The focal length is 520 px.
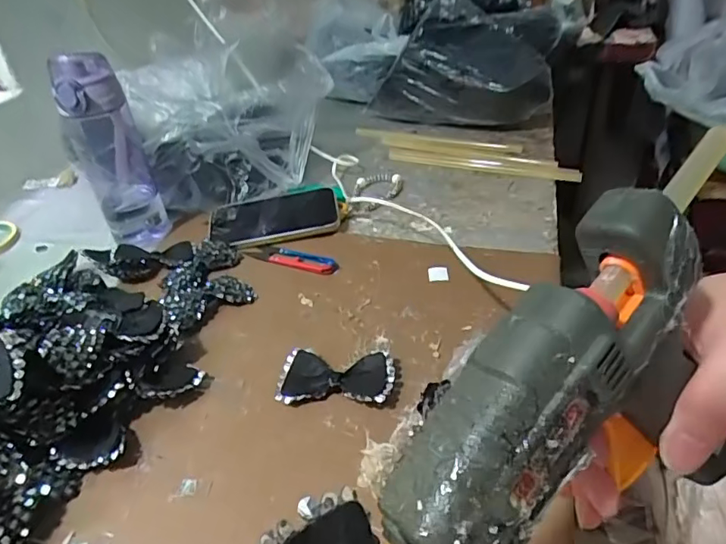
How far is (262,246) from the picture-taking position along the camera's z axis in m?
0.619

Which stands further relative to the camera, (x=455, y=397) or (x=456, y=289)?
(x=456, y=289)

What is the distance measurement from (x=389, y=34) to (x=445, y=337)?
2.195ft

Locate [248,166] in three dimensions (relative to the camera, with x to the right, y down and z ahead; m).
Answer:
(-0.146, -0.136, 0.672)

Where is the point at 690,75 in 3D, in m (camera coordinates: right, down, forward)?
(0.620, -0.373, 0.993)

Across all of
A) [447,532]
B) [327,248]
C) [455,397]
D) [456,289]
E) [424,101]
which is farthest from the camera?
[424,101]

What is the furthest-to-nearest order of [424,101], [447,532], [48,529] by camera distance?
[424,101], [48,529], [447,532]

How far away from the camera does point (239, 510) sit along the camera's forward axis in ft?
1.181

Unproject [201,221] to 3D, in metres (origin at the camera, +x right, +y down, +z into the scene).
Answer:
(-0.206, -0.065, 0.671)

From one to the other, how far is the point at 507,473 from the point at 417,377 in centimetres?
27.8

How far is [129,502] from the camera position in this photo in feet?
1.215

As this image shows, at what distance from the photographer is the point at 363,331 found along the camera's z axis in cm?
49.1

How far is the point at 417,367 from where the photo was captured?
0.454 metres

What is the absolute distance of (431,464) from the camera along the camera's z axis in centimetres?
17.1

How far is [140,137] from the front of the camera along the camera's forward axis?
0.620 m

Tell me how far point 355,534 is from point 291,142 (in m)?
0.597

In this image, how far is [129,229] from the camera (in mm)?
638

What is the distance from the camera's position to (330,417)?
415 millimetres

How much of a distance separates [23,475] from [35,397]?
0.183 ft

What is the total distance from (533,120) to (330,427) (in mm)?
644

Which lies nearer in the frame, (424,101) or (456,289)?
(456,289)

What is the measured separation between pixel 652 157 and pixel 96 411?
1.554 metres

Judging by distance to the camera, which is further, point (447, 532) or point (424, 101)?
point (424, 101)
